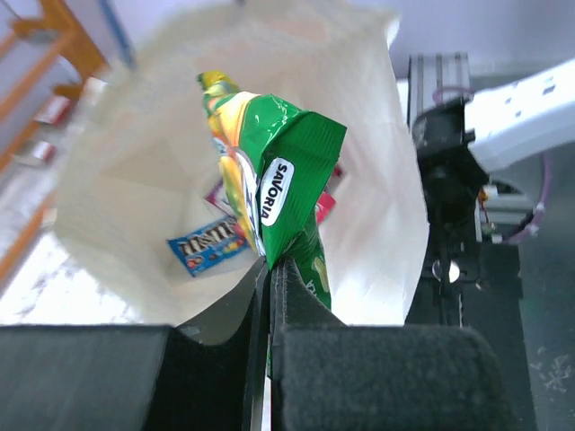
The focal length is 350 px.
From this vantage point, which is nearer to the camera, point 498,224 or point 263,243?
point 263,243

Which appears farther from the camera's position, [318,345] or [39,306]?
[39,306]

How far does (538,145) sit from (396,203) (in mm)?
128

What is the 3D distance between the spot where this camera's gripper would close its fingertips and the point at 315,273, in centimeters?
1.9

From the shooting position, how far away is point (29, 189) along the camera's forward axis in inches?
24.44

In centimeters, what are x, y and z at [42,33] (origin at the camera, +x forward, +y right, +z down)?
(58.8, -41.8, -31.5)

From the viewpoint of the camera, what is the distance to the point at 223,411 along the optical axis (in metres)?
0.054

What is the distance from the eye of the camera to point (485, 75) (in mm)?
568

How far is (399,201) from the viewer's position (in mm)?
335

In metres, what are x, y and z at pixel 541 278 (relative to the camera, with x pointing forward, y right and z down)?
(0.383, 0.275, 0.064)

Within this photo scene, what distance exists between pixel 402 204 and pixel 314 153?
234 millimetres

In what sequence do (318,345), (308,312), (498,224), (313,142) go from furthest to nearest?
(498,224) → (313,142) → (308,312) → (318,345)

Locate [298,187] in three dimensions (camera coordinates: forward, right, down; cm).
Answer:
(12.0, 0.3, -1.1)

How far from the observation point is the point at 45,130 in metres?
0.685

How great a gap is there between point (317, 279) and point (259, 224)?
4.7 centimetres

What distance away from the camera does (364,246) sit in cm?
37.8

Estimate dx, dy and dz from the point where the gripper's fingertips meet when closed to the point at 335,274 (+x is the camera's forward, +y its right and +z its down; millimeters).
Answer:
(251, 58, 43)

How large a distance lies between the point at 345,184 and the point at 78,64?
54.2cm

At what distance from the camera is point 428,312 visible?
1.280 feet

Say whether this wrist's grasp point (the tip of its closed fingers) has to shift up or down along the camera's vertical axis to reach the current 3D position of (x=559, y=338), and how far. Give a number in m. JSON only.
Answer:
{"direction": "down", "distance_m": 0.101}

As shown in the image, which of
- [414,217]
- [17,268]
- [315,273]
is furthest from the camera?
[17,268]

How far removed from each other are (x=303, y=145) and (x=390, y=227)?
249mm

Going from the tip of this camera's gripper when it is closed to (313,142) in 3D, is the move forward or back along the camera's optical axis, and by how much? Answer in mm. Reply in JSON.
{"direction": "back", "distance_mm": 33}

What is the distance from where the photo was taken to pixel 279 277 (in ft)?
0.379

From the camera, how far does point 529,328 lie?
0.360 meters

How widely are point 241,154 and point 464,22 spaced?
57.8cm

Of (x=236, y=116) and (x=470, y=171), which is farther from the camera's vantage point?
(x=470, y=171)
